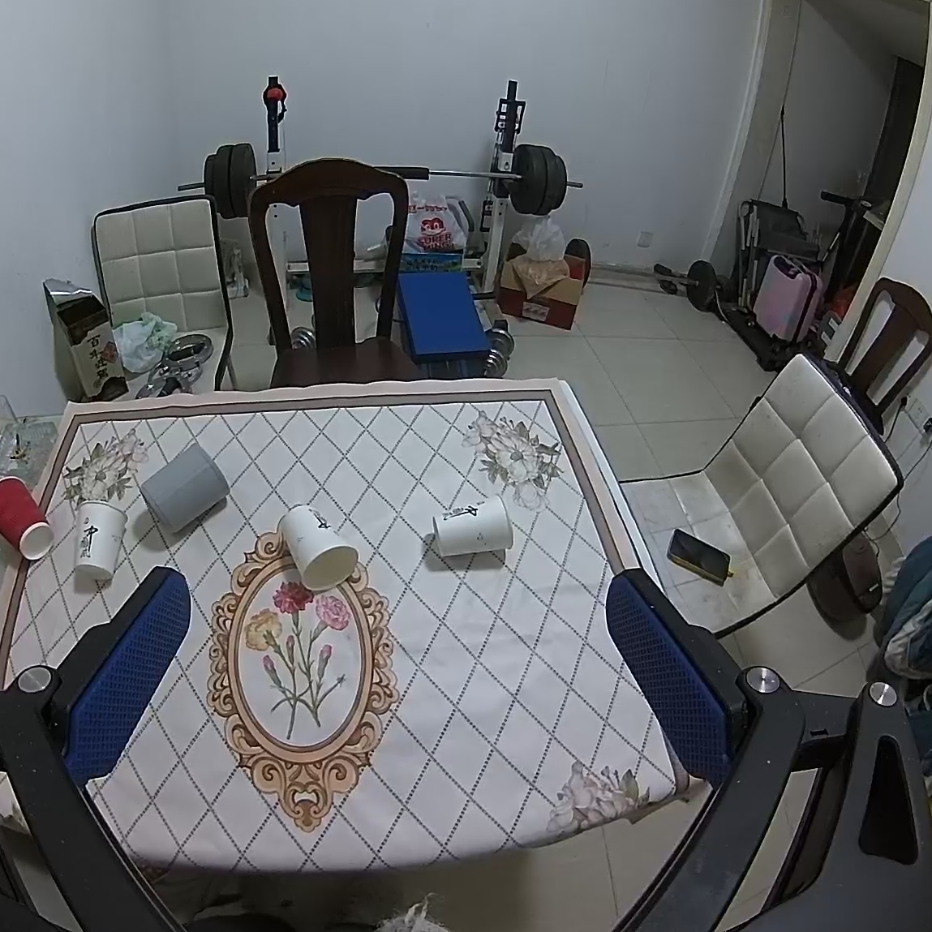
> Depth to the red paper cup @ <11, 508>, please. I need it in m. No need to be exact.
0.55 m from the camera.
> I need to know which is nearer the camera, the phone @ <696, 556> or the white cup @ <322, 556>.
The white cup, it seems.
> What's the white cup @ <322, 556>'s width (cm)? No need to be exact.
About 6 cm, judging by the image.
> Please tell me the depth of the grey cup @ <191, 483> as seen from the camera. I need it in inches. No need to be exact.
Roughly 24 in.
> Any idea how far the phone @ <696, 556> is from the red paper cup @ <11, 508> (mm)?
Just about 1294 mm.
